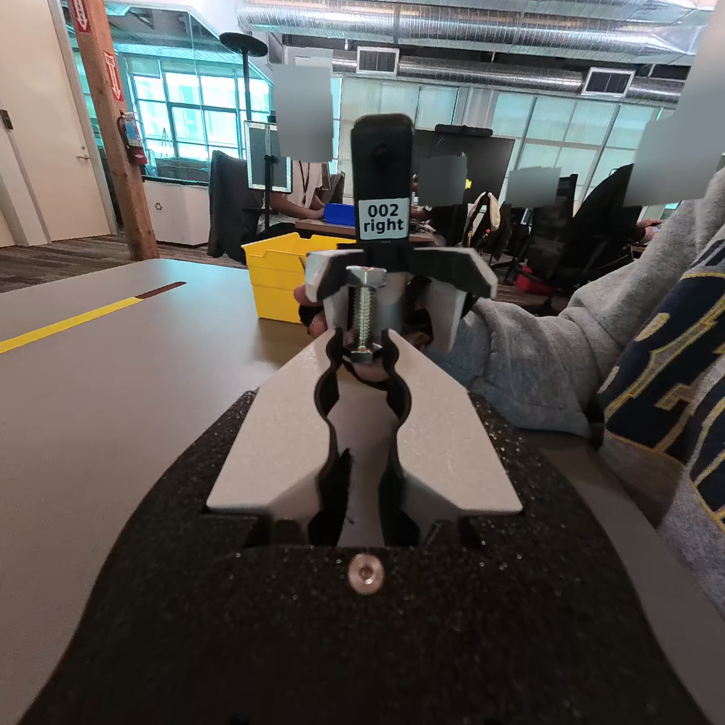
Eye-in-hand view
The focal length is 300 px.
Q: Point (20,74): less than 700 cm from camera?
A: yes
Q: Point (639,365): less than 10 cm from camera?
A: no
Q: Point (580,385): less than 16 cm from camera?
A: no
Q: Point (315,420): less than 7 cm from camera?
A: no
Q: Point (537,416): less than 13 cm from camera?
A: no
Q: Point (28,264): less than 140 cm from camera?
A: no
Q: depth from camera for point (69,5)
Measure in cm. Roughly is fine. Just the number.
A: 228
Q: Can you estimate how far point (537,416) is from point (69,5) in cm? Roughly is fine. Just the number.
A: 413
